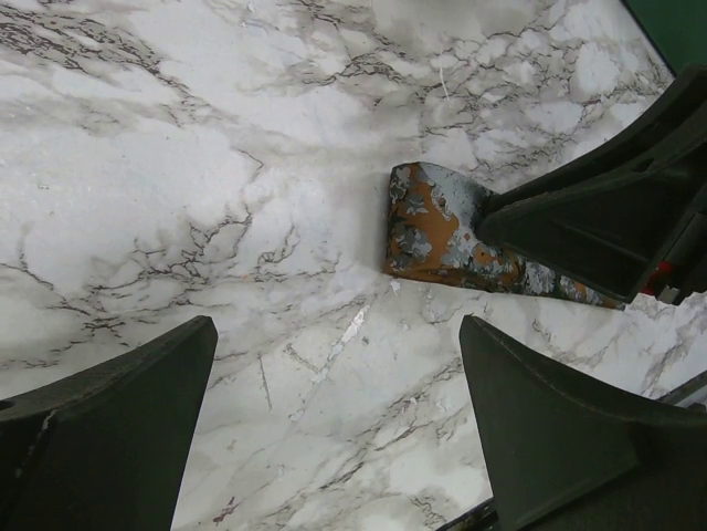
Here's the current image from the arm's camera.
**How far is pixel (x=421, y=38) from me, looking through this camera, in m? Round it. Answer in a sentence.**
Looking through the camera, pixel (x=421, y=38) is about 0.27 metres away.

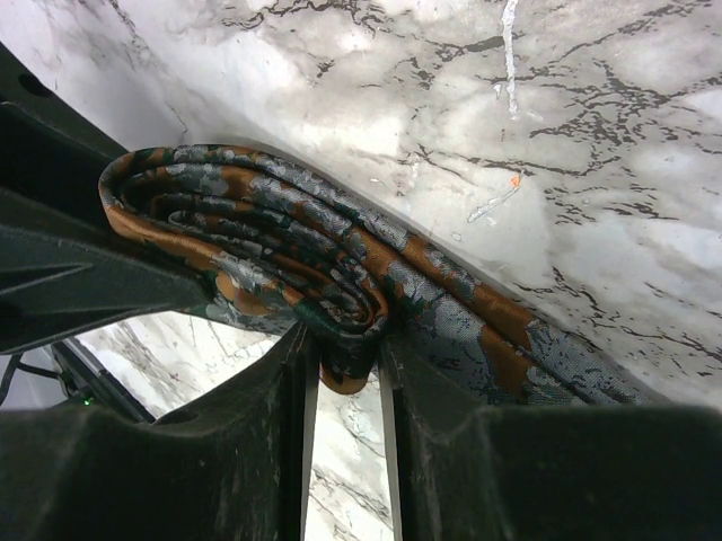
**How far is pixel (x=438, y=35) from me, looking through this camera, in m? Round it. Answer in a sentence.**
Looking through the camera, pixel (x=438, y=35) is about 0.11 metres away.

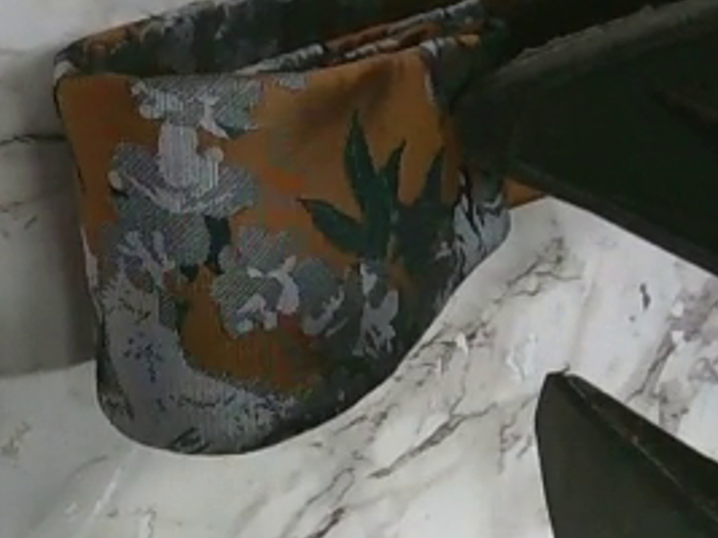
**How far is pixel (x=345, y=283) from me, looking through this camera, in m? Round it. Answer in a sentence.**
Looking through the camera, pixel (x=345, y=283) is about 0.15 metres away.

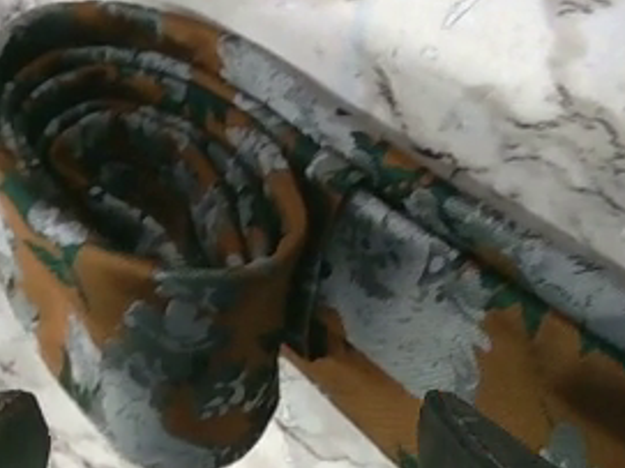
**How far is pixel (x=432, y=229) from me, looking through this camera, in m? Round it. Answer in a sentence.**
Looking through the camera, pixel (x=432, y=229) is about 0.17 metres away.

